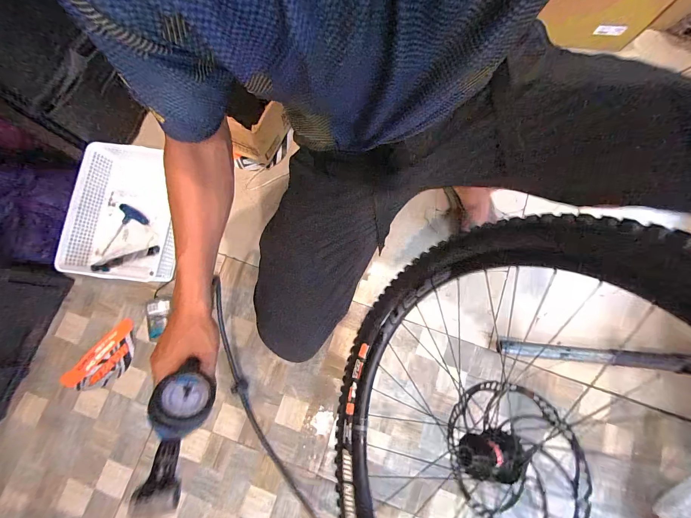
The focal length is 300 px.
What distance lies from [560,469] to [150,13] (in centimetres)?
62.0

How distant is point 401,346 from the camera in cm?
72.8

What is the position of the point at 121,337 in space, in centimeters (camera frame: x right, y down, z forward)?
(-56.0, 19.5, 73.9)

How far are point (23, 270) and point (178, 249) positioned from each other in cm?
61.6

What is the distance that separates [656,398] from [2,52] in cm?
155.2

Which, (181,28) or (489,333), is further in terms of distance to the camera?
(489,333)

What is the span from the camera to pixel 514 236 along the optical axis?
18.13 inches

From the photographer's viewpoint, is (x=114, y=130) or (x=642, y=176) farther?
(x=114, y=130)

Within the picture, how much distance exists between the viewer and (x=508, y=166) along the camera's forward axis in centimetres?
40.8

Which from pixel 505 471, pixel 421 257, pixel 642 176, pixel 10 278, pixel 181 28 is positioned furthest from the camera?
pixel 10 278

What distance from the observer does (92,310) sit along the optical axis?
2.507ft

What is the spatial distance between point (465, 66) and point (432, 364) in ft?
2.129

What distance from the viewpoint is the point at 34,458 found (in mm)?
693

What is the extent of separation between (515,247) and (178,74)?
0.478m

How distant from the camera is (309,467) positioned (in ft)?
2.237

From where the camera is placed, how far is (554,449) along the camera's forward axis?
386mm

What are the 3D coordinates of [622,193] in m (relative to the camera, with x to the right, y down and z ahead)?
(0.340, -0.080, 0.364)

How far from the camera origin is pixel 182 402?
1.048 ft

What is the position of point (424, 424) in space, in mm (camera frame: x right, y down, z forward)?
(185, 385, 691)

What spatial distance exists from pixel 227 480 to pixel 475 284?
0.754m

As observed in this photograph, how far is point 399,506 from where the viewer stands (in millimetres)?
666

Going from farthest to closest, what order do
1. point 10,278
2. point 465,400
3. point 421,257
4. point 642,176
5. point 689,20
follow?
point 689,20, point 10,278, point 421,257, point 465,400, point 642,176

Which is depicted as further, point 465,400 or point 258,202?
point 258,202
